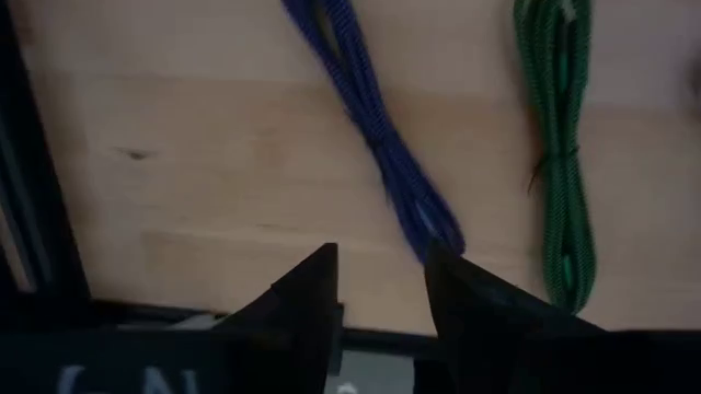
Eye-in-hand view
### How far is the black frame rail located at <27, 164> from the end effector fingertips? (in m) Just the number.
0.239

